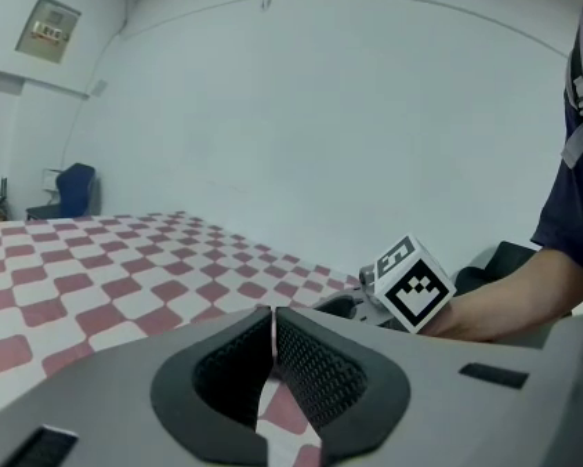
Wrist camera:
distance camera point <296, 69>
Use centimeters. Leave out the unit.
75.6
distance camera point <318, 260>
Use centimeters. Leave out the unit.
91.0
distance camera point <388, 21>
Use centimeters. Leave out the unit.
60.5
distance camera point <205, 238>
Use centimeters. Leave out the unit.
79.9
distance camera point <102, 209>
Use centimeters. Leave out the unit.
130.7
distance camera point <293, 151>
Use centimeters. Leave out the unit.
84.1
